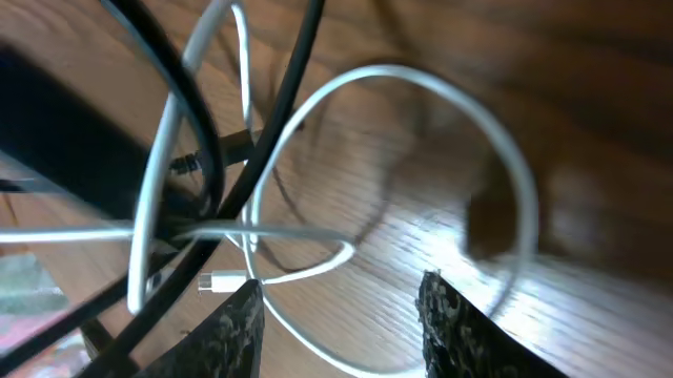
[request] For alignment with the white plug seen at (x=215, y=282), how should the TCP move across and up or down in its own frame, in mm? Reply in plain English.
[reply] It's 74 millimeters left and 71 millimeters down.
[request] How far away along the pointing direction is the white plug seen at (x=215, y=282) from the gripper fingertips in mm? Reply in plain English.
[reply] Close to 95 millimeters.
